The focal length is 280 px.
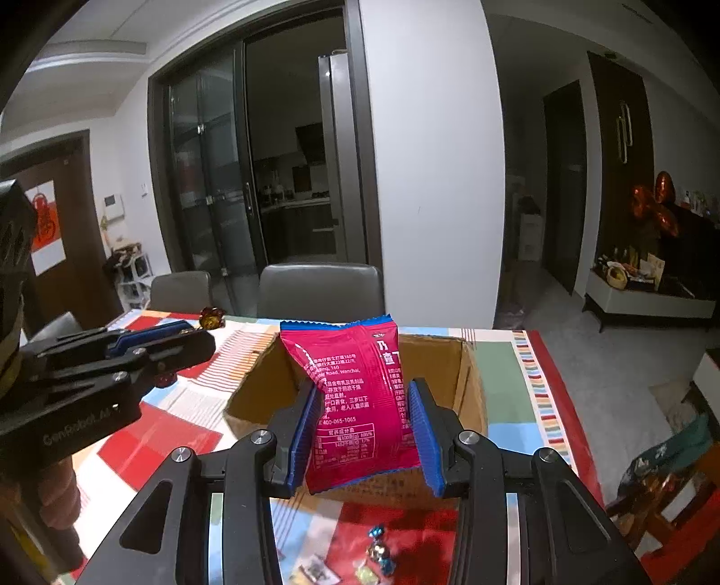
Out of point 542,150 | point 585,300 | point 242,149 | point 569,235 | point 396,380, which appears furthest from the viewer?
point 542,150

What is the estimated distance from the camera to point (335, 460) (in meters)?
0.100

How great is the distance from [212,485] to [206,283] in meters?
0.869

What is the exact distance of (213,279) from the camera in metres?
1.803

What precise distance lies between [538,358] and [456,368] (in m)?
0.277

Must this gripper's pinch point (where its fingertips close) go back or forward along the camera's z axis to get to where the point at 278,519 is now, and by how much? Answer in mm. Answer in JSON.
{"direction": "forward", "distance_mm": 122}

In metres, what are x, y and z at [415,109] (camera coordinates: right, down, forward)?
(0.226, -0.888, 0.978)

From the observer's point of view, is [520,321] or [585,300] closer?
[520,321]

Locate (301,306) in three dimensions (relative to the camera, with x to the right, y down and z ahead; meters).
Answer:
(-0.169, -0.009, 0.734)

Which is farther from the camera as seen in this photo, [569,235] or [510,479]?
[569,235]

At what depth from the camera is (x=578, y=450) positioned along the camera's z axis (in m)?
0.270

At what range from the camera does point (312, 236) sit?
3.413 m

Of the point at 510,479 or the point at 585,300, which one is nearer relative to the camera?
the point at 510,479

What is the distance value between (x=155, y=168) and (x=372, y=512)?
2.208 metres

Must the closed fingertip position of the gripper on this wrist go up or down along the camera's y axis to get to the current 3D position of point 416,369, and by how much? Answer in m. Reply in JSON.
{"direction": "down", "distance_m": 0.036}

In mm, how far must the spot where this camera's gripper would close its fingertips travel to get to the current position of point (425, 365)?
210

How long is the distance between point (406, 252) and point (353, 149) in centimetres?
59.5

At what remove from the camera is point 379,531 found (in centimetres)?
22.8

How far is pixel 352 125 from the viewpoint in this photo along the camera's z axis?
1.165 meters

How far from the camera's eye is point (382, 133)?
3.503ft

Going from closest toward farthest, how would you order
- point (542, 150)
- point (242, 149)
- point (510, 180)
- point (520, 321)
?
point (242, 149) → point (520, 321) → point (542, 150) → point (510, 180)

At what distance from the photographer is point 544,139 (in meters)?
2.269

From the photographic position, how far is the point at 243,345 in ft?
1.965

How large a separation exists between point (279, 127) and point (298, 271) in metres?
3.317

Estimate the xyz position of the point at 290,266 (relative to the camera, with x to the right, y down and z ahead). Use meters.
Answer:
(-0.207, -0.123, 0.753)

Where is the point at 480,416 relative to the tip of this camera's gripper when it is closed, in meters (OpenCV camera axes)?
(0.096, 0.053, 0.077)

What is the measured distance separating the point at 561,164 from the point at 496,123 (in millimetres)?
2035
